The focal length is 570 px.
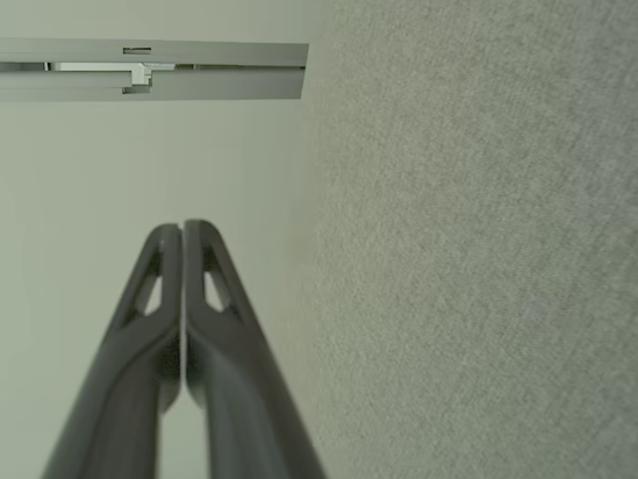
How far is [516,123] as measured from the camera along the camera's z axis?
0.674ft

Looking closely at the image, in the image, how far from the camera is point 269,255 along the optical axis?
904 mm

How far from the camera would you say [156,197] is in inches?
31.27

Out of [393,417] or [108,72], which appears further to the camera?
[108,72]

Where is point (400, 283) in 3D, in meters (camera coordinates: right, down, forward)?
(0.035, 0.019, 0.280)

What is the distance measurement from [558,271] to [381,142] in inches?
4.61

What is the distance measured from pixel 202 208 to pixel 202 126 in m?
0.130

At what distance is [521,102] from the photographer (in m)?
0.203

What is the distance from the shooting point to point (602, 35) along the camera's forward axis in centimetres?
17.3

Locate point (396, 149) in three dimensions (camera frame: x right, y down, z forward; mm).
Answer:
(34, -41, 277)

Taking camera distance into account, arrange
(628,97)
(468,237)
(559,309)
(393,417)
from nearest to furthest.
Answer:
(628,97) < (559,309) < (468,237) < (393,417)

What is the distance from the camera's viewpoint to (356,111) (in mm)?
319

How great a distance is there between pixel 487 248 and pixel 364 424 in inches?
5.57

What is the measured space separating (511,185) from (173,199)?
654 millimetres

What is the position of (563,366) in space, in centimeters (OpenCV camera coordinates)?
(6.9, 3.7, 19.6)

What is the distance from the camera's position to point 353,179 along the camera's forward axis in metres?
0.324

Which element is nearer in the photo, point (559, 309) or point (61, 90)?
point (559, 309)

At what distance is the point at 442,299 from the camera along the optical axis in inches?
9.82

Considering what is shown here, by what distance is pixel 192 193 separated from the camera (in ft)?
2.655

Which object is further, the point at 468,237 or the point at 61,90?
the point at 61,90

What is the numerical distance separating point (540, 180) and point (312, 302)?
0.722 feet

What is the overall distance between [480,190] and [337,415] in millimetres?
185

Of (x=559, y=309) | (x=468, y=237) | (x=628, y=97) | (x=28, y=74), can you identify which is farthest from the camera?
(x=28, y=74)
